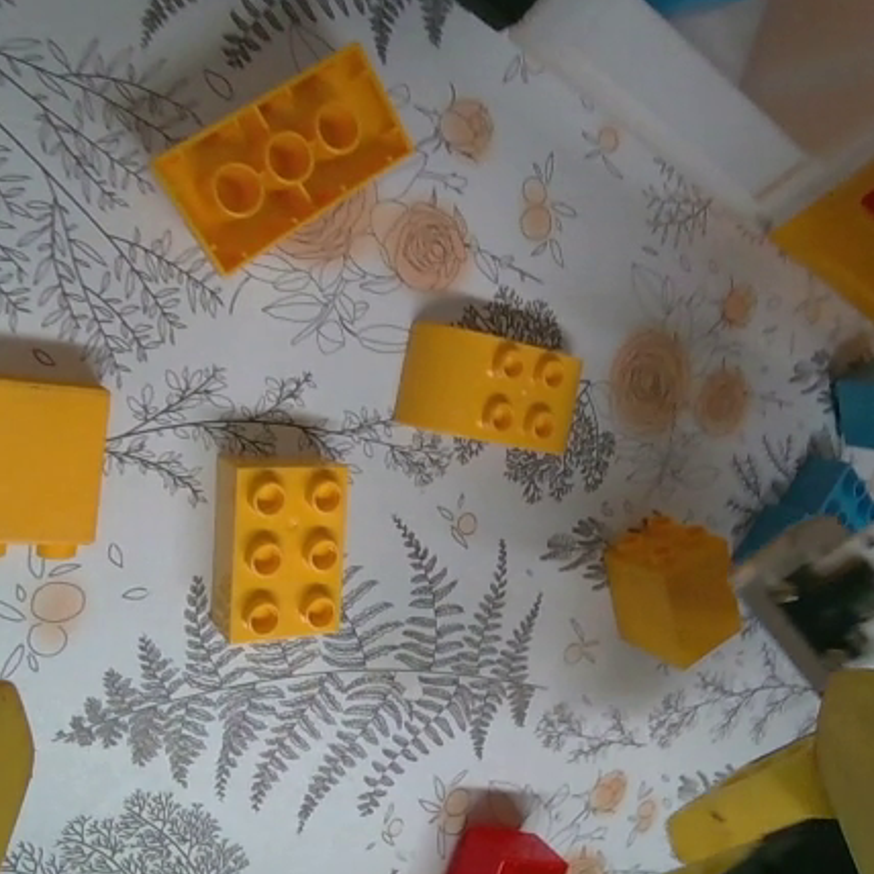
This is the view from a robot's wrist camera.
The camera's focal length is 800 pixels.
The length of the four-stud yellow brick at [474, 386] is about 5.7 centimeters.
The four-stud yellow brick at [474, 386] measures 3.1 centimeters across.
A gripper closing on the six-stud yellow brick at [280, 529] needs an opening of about 3.4 centimeters.
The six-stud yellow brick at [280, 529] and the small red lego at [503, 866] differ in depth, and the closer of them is the six-stud yellow brick.
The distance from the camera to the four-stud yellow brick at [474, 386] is 23.7 centimeters.
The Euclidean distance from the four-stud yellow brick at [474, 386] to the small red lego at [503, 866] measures 15.8 centimeters.
